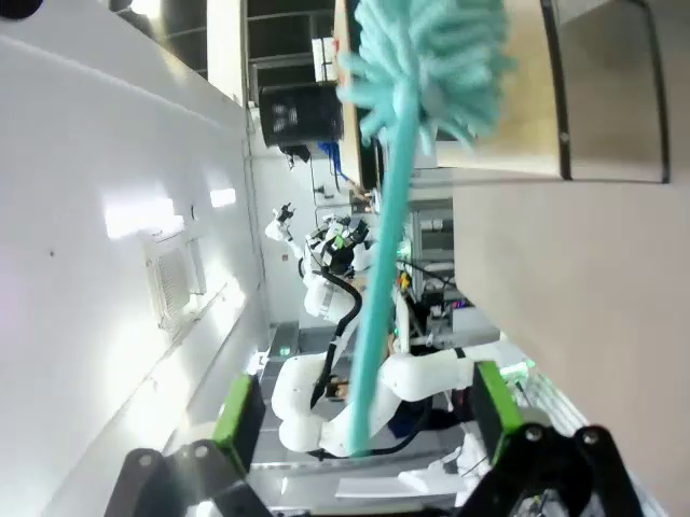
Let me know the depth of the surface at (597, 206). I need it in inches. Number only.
19.0
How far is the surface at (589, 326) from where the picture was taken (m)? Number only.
0.531
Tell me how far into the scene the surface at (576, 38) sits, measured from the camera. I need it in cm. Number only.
40.5
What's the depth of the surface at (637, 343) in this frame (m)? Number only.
0.404
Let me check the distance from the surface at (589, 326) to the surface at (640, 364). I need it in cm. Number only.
14.1
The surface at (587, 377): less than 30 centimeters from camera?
no
